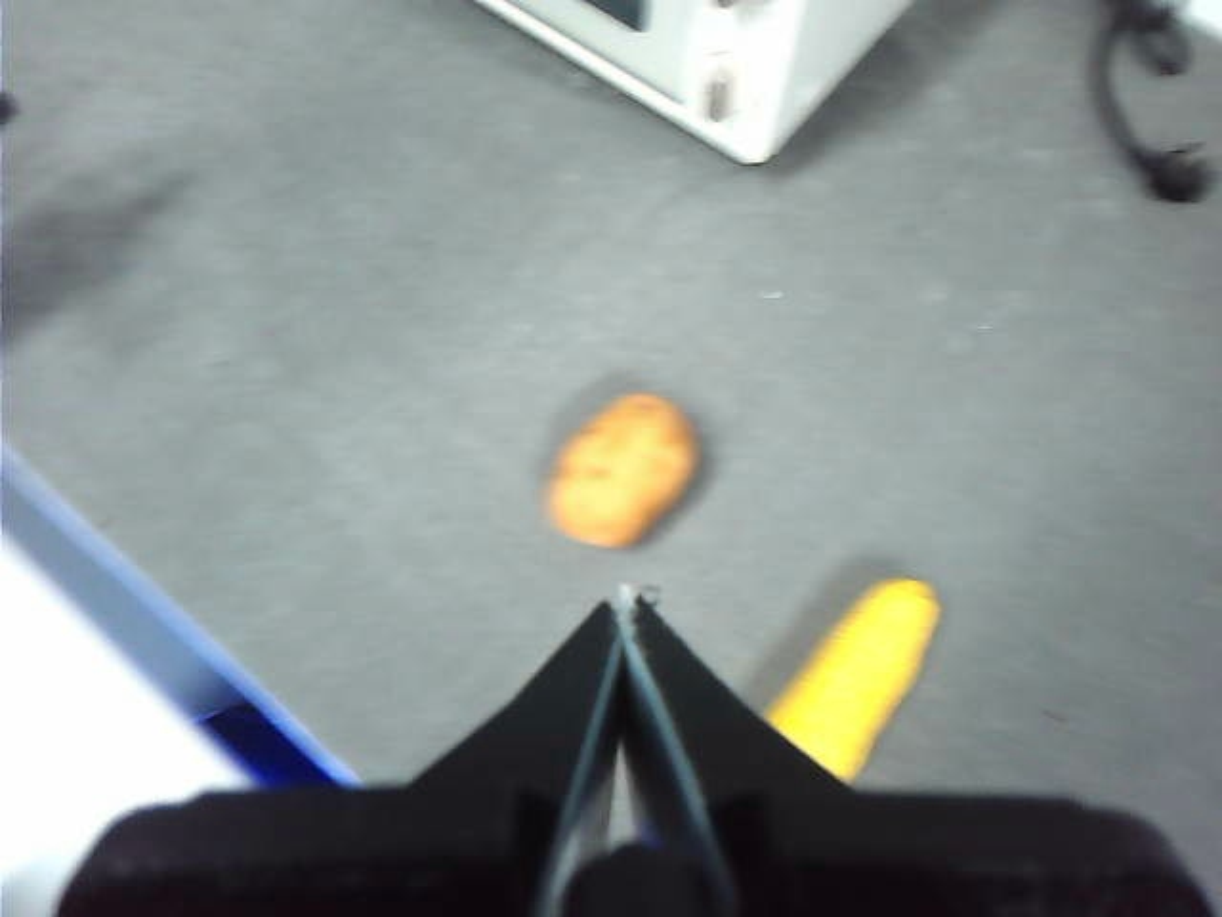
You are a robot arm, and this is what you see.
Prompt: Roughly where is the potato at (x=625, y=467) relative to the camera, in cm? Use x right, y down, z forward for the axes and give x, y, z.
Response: (0.0, 0.6, 44.4)

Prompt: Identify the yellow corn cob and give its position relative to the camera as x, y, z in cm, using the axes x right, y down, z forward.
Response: (11.0, 10.8, 41.8)

